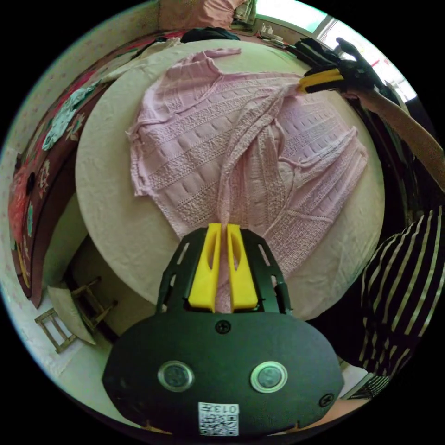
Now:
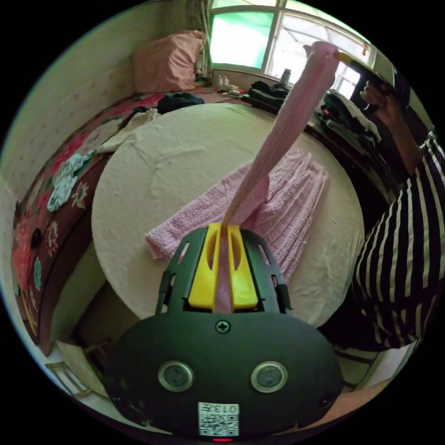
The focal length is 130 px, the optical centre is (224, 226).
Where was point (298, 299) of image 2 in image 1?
[302, 286]
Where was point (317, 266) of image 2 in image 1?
[332, 255]
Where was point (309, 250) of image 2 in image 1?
[331, 233]
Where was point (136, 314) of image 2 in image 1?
[110, 266]
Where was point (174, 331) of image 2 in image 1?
on the gripper
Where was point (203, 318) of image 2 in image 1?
on the gripper
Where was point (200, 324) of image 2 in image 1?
on the gripper
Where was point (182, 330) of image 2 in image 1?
on the gripper
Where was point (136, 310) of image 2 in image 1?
[110, 262]
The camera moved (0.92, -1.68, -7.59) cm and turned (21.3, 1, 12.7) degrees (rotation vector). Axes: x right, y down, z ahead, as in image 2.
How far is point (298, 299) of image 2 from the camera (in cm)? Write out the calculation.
In image 1: (302, 286)
Lens distortion: too large to triangulate
Depth by eye ≈ 24.0 cm
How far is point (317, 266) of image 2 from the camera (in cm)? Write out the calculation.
In image 1: (332, 255)
Lens distortion: too large to triangulate
Depth by eye ≈ 27.1 cm
